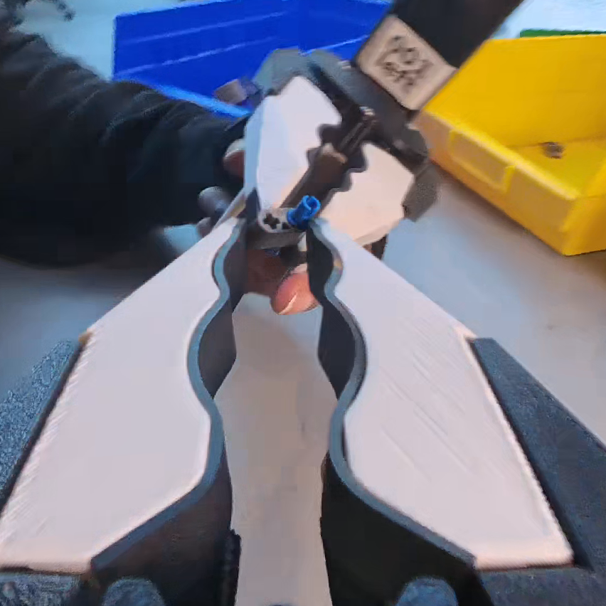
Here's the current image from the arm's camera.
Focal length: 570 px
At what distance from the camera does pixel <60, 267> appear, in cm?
36.3 cm, roughly.
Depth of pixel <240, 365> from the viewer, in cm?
Somewhere near 30.3 cm.
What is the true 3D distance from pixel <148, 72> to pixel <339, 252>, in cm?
51.8 cm or so.
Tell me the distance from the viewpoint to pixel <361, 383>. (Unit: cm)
It's roughly 8.8 cm from the lens.
